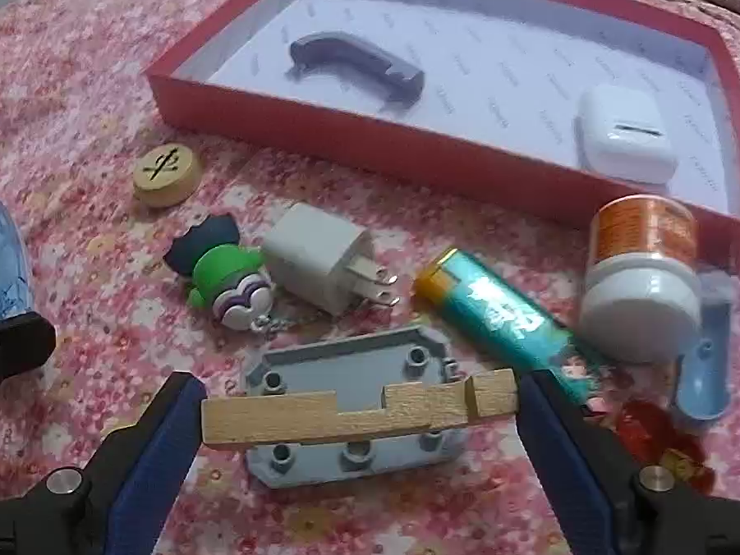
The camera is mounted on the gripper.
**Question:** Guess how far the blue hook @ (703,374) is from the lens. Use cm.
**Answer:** 14.1 centimetres.

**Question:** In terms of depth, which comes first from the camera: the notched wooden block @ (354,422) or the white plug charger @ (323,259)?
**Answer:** The notched wooden block.

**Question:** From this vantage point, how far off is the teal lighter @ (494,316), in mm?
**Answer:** 156 millimetres.

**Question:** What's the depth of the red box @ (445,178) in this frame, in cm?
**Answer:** 19.4 centimetres.

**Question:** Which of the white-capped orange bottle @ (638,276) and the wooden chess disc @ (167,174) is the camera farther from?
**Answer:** The wooden chess disc.

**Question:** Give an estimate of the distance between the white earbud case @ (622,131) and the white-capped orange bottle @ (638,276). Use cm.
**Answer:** 8.4 centimetres.

